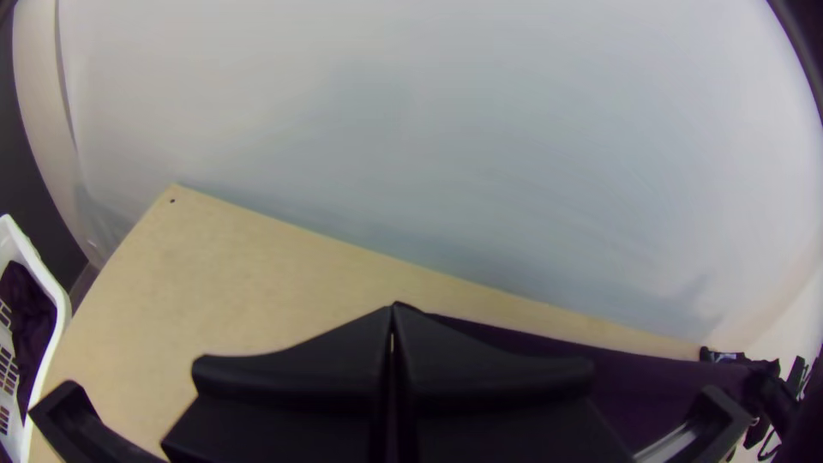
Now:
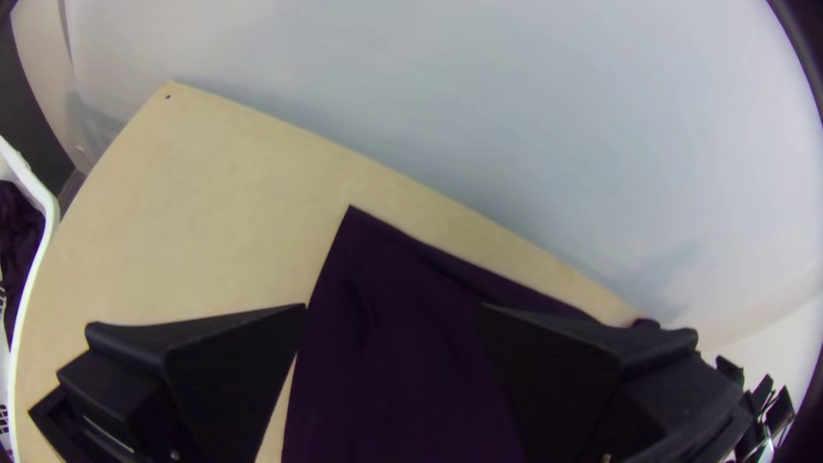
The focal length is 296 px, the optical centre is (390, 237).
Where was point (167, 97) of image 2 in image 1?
[172, 201]
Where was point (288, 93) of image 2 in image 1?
[293, 193]
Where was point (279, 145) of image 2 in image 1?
[291, 248]
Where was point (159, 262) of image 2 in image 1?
[178, 372]
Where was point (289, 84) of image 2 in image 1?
[293, 184]
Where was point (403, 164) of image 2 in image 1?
[419, 252]
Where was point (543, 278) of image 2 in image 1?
[578, 337]
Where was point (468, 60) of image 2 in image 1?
[468, 134]
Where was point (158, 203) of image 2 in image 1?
[171, 311]
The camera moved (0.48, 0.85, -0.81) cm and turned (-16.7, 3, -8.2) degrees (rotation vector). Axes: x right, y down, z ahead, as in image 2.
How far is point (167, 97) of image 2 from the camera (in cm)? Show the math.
Same point in image 1: (172, 201)
Lens distortion: too large to triangulate
Depth by eye ≈ 24.9 cm
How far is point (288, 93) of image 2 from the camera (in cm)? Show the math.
Same point in image 1: (293, 193)
Lens distortion: too large to triangulate
Depth by eye ≈ 28.3 cm
